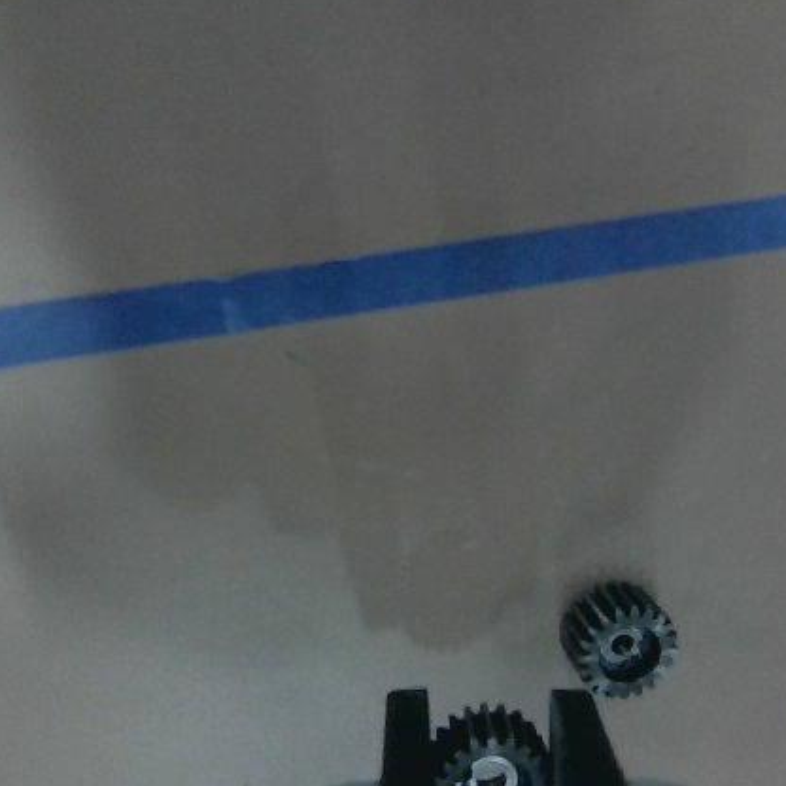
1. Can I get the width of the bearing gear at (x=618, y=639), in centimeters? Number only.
2.2
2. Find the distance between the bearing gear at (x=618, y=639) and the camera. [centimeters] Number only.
17.5
